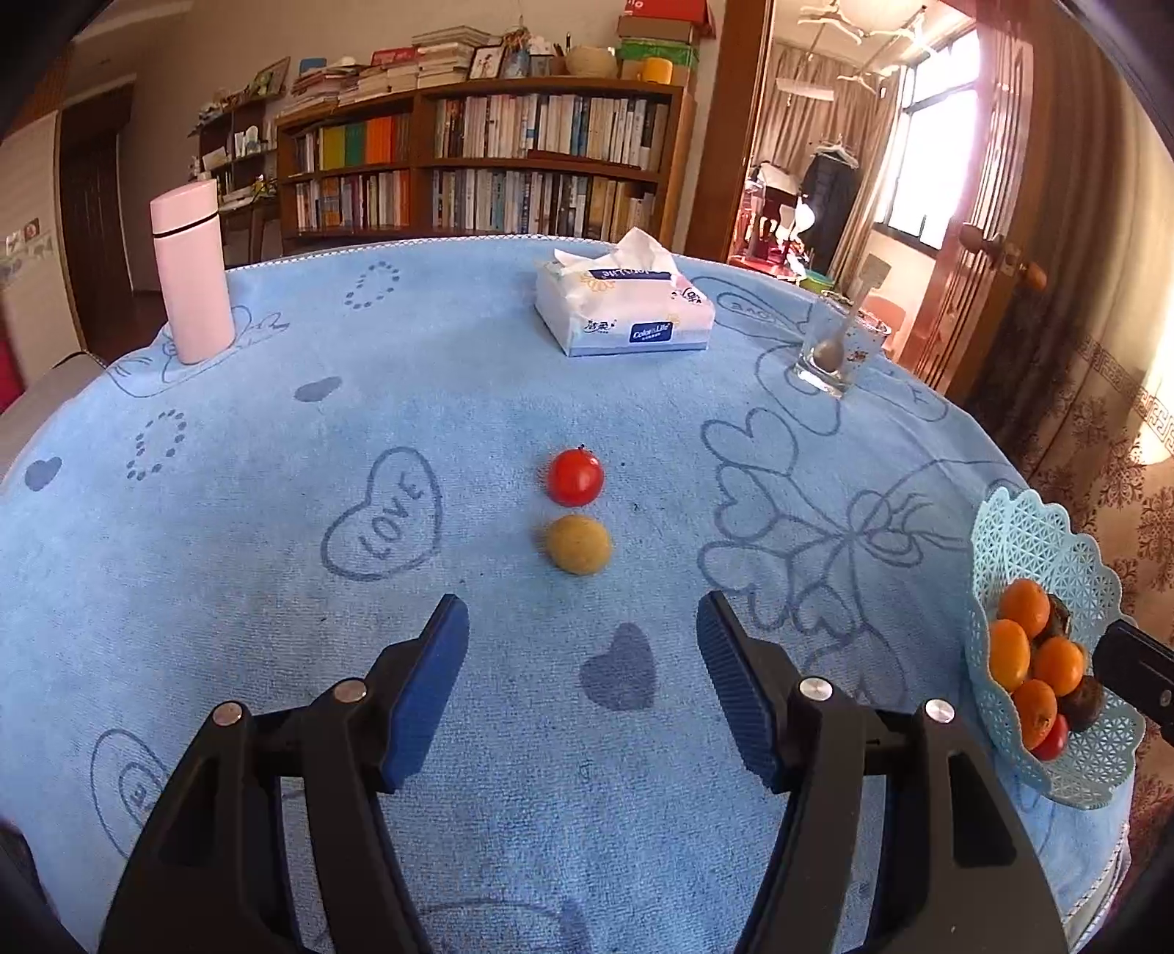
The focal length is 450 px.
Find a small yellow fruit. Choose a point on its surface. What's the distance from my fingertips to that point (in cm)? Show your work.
Where the fingertips would meet: at (581, 601), depth ≈ 13.1 cm
Small yellow fruit: at (577, 541), depth ≈ 18.4 cm
Ahead = object depth - fingertip depth = 18.4 - 13.1 = 5.3 cm
Right of the fingertips ≈ -0.2 cm
Down from the fingertips ≈ -1.1 cm
Total distance = √(ahead² + right² + down²) = √(5.3² + (-0.2)² + (-1.1)²) = 5.4 cm
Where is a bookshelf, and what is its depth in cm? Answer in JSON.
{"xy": [422, 166], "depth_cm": 113.6}
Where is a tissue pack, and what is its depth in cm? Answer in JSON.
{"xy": [629, 299], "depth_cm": 30.8}
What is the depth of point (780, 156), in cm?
347.1
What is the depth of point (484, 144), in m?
1.070
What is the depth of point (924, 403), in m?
0.352
